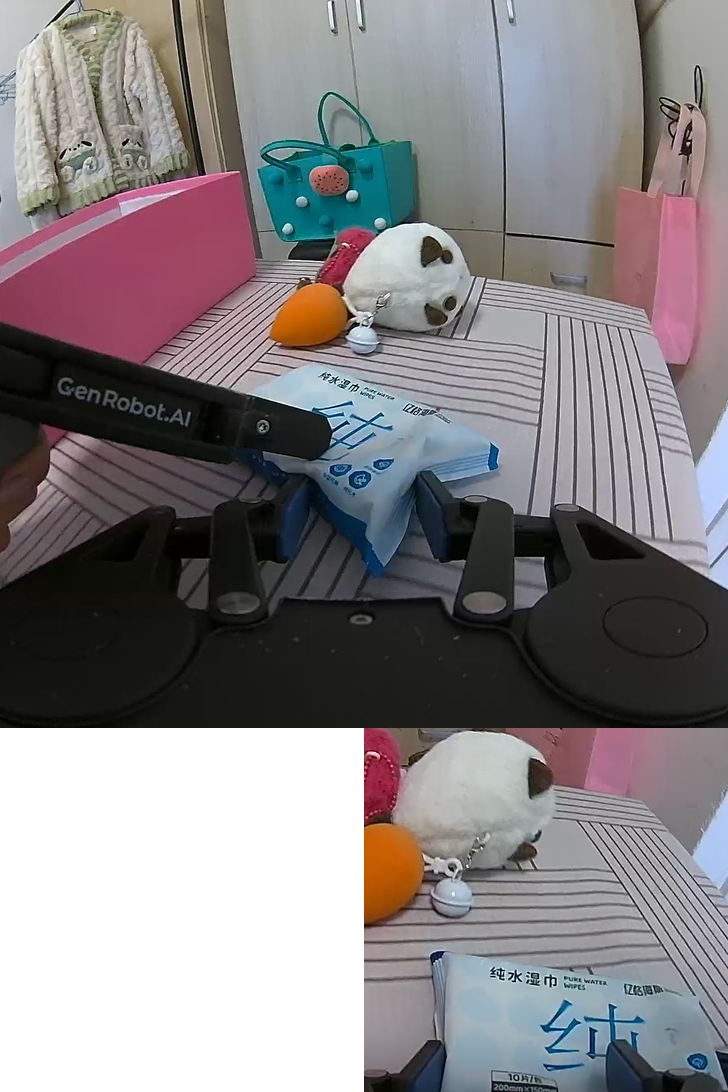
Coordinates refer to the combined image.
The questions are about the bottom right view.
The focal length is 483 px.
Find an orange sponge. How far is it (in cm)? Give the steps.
Pixel: (373, 877)
Endpoints: (369, 825), (375, 923)
Span in pixels = √((375 − 369)² + (923 − 825)²) = 98 px
Actual span ≈ 4.4 cm
Depth = focal length × actual span ÷ span in pixels = 483 × 4.4 ÷ 98 = 21.7 cm
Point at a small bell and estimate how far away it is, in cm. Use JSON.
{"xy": [452, 896], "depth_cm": 22.4}
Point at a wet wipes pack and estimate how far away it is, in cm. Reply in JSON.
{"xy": [570, 1038], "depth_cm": 17.0}
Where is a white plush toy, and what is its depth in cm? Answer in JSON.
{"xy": [476, 799], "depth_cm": 22.0}
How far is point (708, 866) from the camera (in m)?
0.61
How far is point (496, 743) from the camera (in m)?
0.23
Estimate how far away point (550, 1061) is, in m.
0.16
